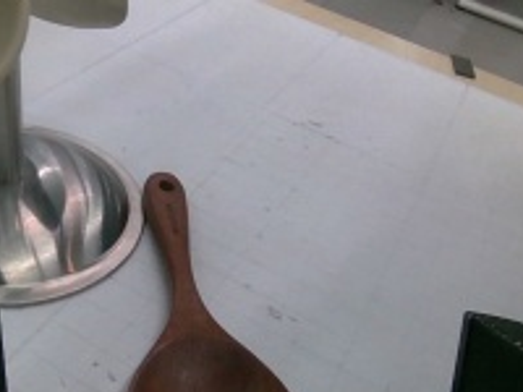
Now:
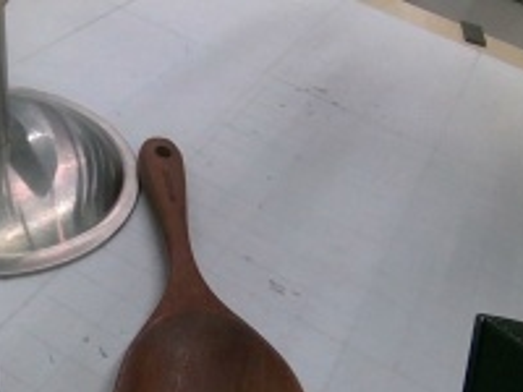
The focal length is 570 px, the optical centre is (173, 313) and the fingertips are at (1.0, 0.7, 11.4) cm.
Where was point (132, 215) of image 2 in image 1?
[137, 246]
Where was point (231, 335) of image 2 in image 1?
[232, 359]
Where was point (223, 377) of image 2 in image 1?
out of view
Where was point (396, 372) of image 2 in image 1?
out of view
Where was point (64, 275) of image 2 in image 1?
[74, 303]
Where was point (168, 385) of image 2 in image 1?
out of view
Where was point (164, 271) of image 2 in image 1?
[168, 299]
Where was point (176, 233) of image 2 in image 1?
[179, 263]
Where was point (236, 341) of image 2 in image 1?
[237, 364]
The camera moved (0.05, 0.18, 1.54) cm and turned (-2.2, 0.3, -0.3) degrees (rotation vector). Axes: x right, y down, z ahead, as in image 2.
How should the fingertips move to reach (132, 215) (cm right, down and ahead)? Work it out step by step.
Same point in image 1: (137, 246)
Lens distortion: small
Without the rotation = (137, 246) rotated by (2.2, -0.3, 0.3) degrees = (134, 223)
Parallax in y = 223 - 215 = 8 px, too small to triangulate
Estimated depth: about 28.6 cm
Right of the camera = (x - centre x) * depth / focal length = (132 - 173) * 28.6 / 570 = -2.1 cm
Down from the camera = (y - centre y) * depth / focal length = (215 - 313) * 28.6 / 570 = -4.9 cm
Offset = (right, down, depth) - fingertips = (-2.1, -4.9, 28.6) - (1.0, 0.7, 11.4) = (-3.1, -5.6, 17.2) cm
Between the fingers? no
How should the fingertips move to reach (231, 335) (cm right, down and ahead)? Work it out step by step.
Same point in image 1: (232, 359)
Lens distortion: small
Without the rotation = (232, 359) rotated by (2.2, -0.3, 0.3) degrees = (229, 337)
Parallax in x = 229 - 231 = -2 px, too small to triangulate
Estimated depth: about 23.0 cm
Right of the camera = (x - centre x) * depth / focal length = (231 - 173) * 23.0 / 570 = 2.3 cm
Down from the camera = (y - centre y) * depth / focal length = (335 - 313) * 23.0 / 570 = 0.9 cm
Offset = (right, down, depth) - fingertips = (2.3, 0.9, 23.0) - (1.0, 0.7, 11.4) = (1.3, 0.2, 11.6) cm
Between the fingers? no
